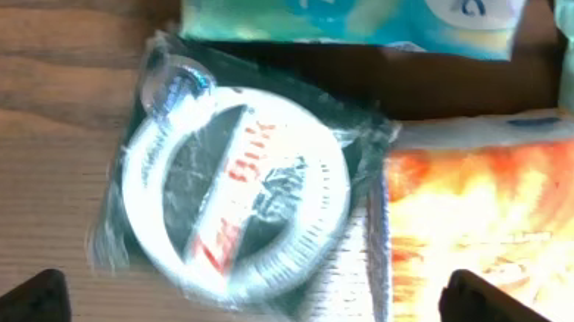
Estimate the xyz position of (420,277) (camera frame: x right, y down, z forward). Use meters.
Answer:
(0.034, 0.030, 0.129)

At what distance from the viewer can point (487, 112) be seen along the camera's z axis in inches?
5.50

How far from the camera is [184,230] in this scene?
0.411ft

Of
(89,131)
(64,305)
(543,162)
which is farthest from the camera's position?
(89,131)

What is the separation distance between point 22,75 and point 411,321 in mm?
134

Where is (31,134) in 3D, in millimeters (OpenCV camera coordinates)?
(-81, -8, 146)

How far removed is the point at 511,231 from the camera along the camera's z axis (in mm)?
122

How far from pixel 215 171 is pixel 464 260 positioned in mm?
67

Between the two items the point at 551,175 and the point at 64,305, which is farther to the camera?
the point at 551,175

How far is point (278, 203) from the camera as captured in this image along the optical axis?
0.408ft

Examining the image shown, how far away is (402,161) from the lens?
118mm

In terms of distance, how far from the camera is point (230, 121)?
0.376 ft

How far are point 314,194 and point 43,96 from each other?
88 mm

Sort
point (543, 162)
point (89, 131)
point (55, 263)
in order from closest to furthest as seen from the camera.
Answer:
point (543, 162), point (89, 131), point (55, 263)

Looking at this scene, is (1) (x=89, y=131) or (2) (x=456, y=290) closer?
(2) (x=456, y=290)

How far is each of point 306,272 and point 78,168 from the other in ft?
0.26

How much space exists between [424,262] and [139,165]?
0.08m

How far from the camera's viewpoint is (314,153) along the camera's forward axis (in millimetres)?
119

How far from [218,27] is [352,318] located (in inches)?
4.69

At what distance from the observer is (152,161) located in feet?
0.40

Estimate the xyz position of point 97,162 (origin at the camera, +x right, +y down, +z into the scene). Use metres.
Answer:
(-0.061, 0.000, 0.150)

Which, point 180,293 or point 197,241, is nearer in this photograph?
point 197,241

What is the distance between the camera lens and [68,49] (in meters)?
0.13
